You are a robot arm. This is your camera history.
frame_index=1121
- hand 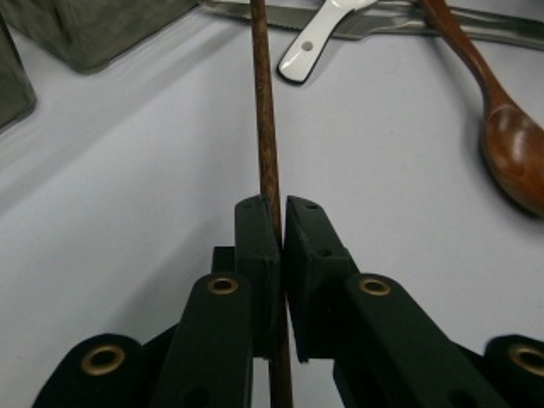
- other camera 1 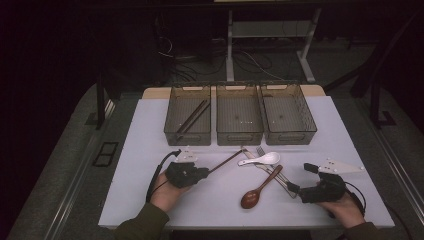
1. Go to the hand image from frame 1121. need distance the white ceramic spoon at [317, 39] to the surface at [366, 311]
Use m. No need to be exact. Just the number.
0.17
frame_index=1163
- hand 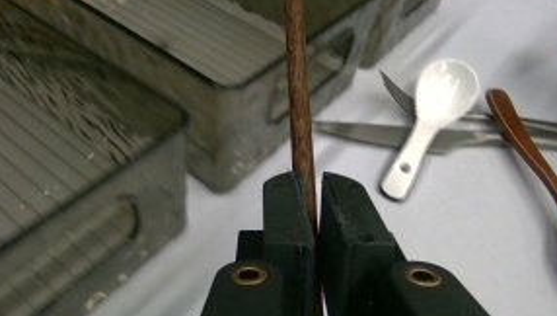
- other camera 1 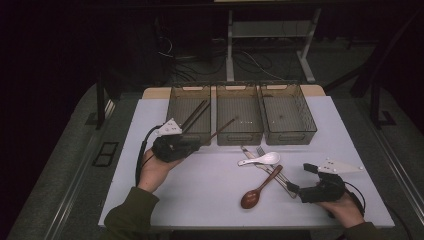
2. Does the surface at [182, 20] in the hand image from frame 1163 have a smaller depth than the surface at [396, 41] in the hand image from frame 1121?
No
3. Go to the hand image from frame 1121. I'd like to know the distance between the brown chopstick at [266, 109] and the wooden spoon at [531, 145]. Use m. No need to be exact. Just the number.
0.13
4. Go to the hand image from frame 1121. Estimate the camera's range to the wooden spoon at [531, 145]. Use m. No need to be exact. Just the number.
0.18
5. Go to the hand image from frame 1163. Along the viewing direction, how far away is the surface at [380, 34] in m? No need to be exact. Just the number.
0.32
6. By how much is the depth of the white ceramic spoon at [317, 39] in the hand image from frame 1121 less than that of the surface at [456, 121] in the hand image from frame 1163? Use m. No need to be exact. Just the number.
0.11
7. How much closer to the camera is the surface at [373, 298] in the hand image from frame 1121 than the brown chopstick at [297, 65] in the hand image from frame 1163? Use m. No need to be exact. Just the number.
0.06
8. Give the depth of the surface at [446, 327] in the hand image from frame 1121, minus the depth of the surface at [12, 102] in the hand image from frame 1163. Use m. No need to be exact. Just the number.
-0.12
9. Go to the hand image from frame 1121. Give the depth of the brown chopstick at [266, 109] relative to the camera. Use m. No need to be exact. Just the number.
0.12
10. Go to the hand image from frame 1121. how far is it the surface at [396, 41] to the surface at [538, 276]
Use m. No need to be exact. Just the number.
0.15
